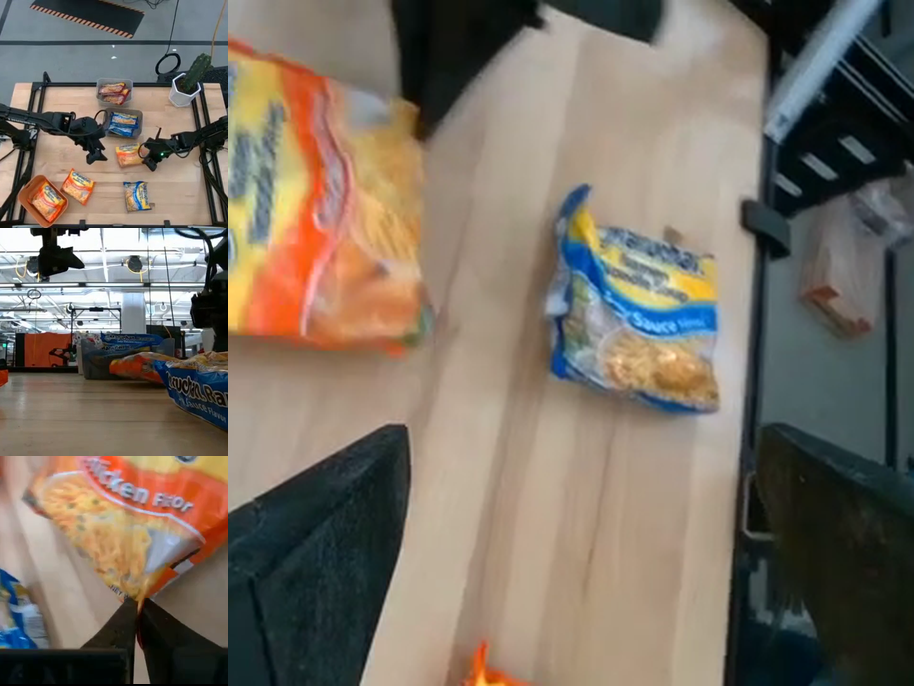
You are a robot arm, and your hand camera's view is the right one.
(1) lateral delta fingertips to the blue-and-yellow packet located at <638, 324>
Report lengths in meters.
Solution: right by 0.049
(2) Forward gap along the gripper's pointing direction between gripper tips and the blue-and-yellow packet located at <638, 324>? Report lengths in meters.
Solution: 0.235
